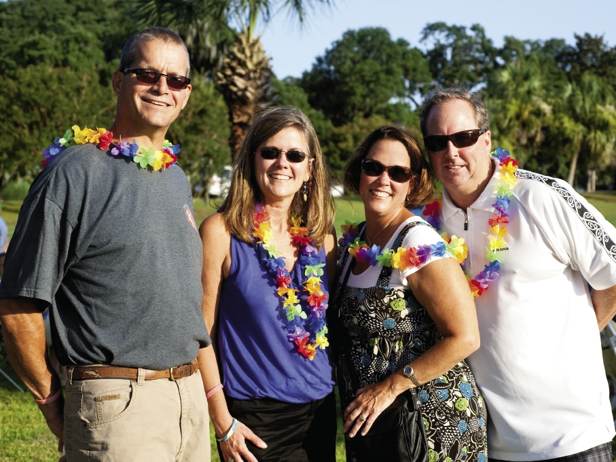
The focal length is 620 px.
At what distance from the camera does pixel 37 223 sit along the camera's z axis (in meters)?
2.14

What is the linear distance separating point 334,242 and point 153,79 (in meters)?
1.18

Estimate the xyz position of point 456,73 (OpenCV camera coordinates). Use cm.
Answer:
(1374, -1452, 5730)

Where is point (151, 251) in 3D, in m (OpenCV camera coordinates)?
(-0.58, 0.07, 2.31)

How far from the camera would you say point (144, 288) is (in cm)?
228

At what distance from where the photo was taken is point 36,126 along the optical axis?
21264 mm

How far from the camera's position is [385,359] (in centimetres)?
263

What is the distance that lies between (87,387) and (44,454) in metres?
3.29

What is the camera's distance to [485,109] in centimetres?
294

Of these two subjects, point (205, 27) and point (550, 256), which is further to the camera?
point (205, 27)

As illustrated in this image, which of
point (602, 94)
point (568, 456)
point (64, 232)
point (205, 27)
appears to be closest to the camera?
point (64, 232)

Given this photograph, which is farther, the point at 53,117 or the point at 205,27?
the point at 53,117

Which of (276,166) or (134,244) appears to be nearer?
(134,244)

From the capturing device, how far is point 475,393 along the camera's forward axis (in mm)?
2633

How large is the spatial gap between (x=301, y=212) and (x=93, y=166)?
43.7 inches

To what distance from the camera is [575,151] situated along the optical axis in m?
33.1

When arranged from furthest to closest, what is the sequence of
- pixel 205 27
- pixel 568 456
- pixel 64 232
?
pixel 205 27, pixel 568 456, pixel 64 232

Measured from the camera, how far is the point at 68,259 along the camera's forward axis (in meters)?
2.21

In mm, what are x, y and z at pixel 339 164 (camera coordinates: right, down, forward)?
(1657, -3470, 32238)

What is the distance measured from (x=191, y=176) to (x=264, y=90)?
37.2 feet

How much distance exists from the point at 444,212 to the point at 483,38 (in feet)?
200

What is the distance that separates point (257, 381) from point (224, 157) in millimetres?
20640

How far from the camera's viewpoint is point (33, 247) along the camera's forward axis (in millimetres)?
2129
